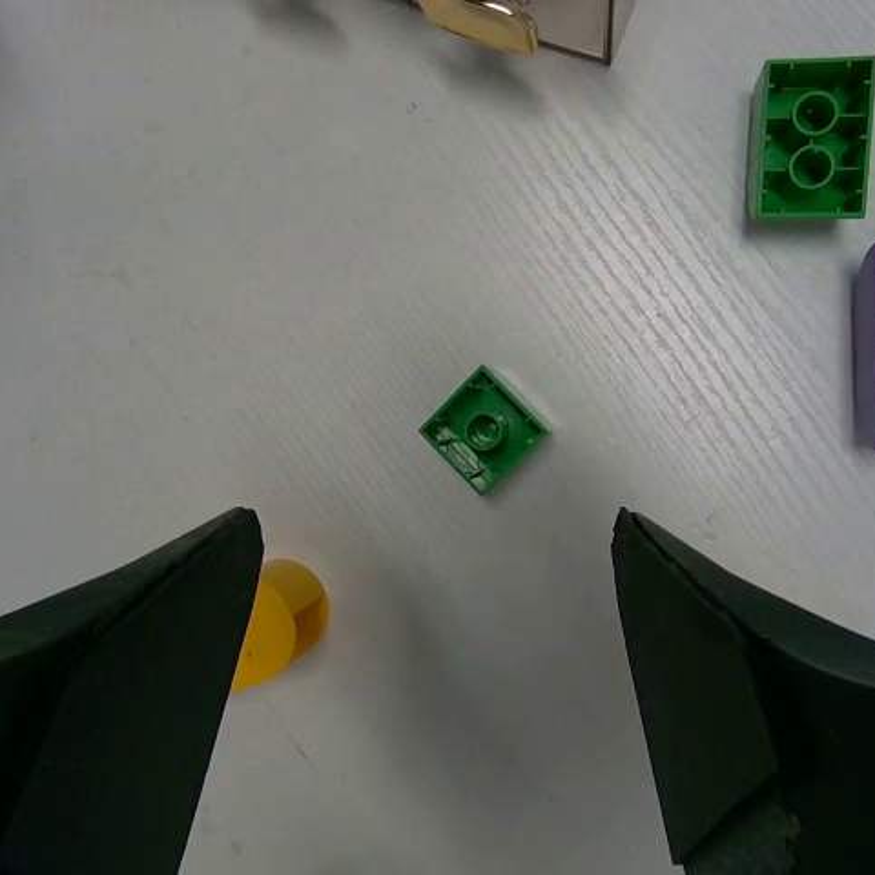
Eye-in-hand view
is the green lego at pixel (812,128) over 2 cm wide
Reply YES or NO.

YES

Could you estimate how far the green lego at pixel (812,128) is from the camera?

22 cm

